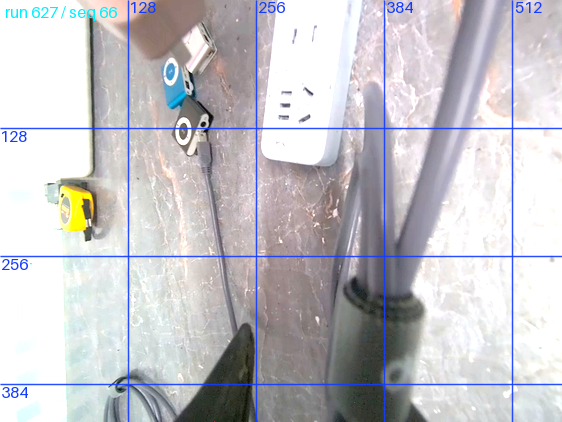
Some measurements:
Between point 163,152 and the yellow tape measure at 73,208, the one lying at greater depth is the yellow tape measure at 73,208.
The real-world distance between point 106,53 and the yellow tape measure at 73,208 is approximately 190 mm.
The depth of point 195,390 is 250 mm.
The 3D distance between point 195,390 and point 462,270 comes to 265 mm.
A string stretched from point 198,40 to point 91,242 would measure 319 mm.
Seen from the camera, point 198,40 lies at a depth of 197 mm.
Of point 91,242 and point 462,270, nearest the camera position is point 462,270.
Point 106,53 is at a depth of 307 mm.
